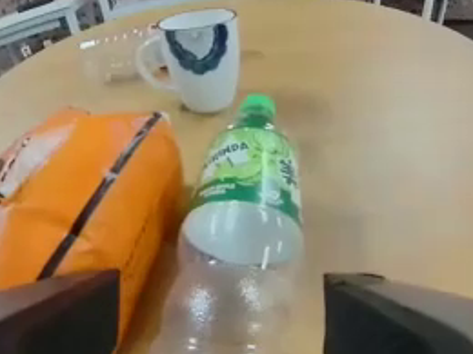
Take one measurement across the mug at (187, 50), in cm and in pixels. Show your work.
Actual size ≈ 9.9 cm
Edge pixels: (187, 13), (187, 106)
Size in the image = 106 − 13 = 93 px
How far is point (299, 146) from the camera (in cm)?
23.0
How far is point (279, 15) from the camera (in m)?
0.589
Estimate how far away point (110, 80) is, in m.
0.392
